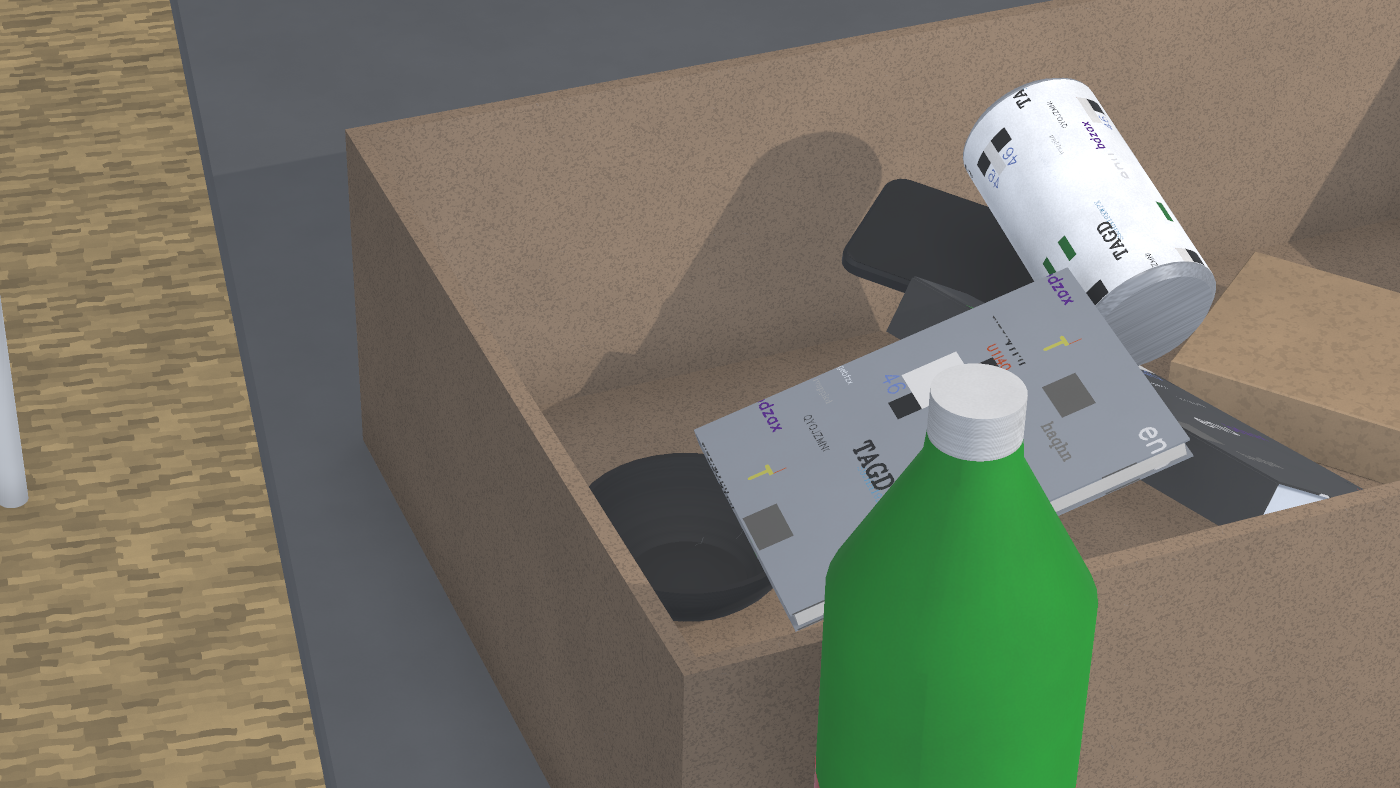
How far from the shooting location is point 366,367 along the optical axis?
137.6 cm

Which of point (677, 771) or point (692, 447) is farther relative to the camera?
point (692, 447)

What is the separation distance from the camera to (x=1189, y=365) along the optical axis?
141.6 cm

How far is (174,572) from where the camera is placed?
271.7 cm

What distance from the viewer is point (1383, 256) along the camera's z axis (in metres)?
1.561

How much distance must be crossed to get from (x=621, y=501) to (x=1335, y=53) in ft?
1.499

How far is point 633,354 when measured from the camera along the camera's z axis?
144.1 cm

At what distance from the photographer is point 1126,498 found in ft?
4.536

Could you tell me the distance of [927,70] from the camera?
1416 millimetres

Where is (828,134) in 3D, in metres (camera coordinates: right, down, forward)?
(0.061, -0.124, 1.414)

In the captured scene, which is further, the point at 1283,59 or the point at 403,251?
the point at 1283,59

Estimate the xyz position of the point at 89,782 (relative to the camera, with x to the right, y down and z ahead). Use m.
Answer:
(-0.511, 0.325, 2.484)

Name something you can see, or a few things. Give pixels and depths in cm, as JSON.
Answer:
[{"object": "book", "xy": [877, 420], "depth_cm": 121.9}]

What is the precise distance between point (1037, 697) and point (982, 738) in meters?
0.022

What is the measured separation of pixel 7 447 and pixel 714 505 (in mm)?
1550

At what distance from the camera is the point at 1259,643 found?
3.689 ft

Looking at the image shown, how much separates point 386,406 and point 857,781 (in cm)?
45.2

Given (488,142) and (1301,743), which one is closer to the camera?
(1301,743)
